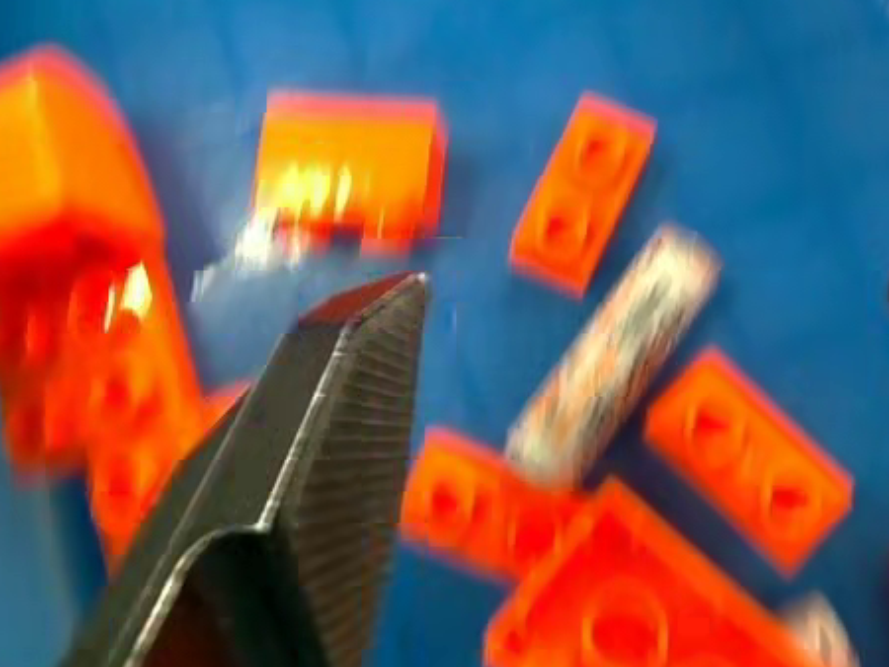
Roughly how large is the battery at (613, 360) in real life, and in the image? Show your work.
Physical size ≈ 5.5 cm
Edge pixels: (527, 478), (702, 241)
Size in pixels = √((702 − 527)² + (478 − 241)²) = 295 px
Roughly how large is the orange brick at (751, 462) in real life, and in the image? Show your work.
Physical size ≈ 3.5 cm
Edge pixels: (671, 385), (826, 534)
Size in pixels = √((826 − 671)² + (534 − 385)²) = 215 px
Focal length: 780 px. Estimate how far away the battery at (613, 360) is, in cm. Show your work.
Depth = focal length × physical size / size in pixels = 780 × 5.5 / 295 = 14.5 cm
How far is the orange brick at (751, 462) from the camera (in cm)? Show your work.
Depth = focal length × physical size / size in pixels = 780 × 3.5 / 215 = 12.7 cm
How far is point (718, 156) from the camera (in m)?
0.153
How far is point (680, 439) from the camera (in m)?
0.134
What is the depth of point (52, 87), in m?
0.133
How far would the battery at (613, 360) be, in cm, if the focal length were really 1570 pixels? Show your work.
Depth = focal length × physical size / size in pixels = 1570 × 5.5 / 295 = 29.3 cm
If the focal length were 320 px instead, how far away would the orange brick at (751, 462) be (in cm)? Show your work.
Depth = focal length × physical size / size in pixels = 320 × 3.5 / 215 = 5.2 cm
